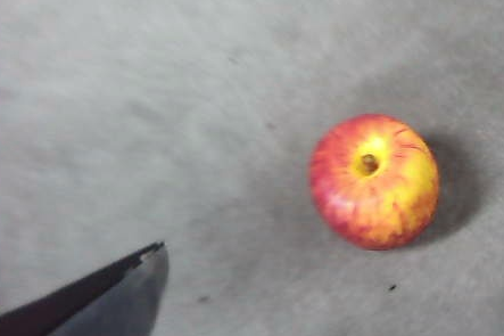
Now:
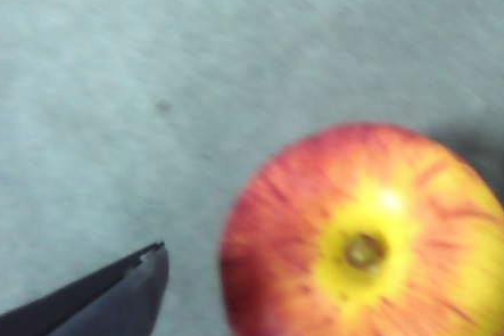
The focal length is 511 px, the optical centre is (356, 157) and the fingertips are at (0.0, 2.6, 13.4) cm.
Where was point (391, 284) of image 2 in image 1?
[378, 171]
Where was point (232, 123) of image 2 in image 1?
[306, 133]
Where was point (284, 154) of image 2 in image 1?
[340, 124]
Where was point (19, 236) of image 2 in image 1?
[189, 192]
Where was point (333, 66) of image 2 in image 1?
[360, 104]
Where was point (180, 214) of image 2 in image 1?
[277, 178]
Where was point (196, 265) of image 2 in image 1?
[283, 203]
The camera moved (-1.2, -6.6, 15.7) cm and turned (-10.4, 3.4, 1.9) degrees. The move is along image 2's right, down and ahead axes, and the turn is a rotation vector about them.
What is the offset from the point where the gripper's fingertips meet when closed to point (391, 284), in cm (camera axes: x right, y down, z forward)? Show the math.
Same point in image 1: (378, 171)
Lens distortion: small
Corrected for the turn = (378, 171) rotated by (10.4, -3.4, -1.9) degrees = (347, 77)
Disparity in y = 77 - 284 = -207 px
Pixels from centre = 77 - 157 = -80 px
Depth = (focal length · move down - pixels from centre · move ahead) / disparity = (511 · (-6.6) - (-80) · 15.7) / (-207) = (-3372.6 - (-1256)) / (-207) = -2116.6 / (-207) = 10.2 cm
Right of the camera = (x - centre x) · depth / focal length = (391 - 356) · 10.2 / 511 = 0.7 cm
Down from the camera = (y - centre y) · depth / focal length = (284 - 157) · 10.2 / 511 = 2.5 cm
From the fingertips = (right, down, depth) - fingertips = (0.7, 2.5, 10.2) - (0.0, 2.6, 13.4) = (0.7, -0.1, -3.2) cm
Would closing now pinch that exact spot? maybe
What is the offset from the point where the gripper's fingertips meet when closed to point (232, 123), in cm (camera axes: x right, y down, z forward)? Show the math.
Same point in image 1: (306, 133)
Lens distortion: small
Corrected for the turn = (306, 133) rotated by (10.4, -3.4, -1.9) degrees = (271, 40)
Disparity in y = 40 - 123 = -83 px
Pixels from centre = 40 - 157 = -117 px
Depth = (focal length · move down - pixels from centre · move ahead) / disparity = (511 · (-6.6) - (-117) · 15.7) / (-83) = (-3372.6 - (-1836.9)) / (-83) = -1535.7 / (-83) = 18.5 cm
Right of the camera = (x - centre x) · depth / focal length = (232 - 356) · 18.5 / 511 = -4.5 cm
Down from the camera = (y - centre y) · depth / focal length = (123 - 157) · 18.5 / 511 = -1.2 cm
From the fingertips = (right, down, depth) - fingertips = (-4.5, -1.2, 18.5) - (0.0, 2.6, 13.4) = (-4.5, -3.8, 5.1) cm
Would closing now pinch that exact spot? no
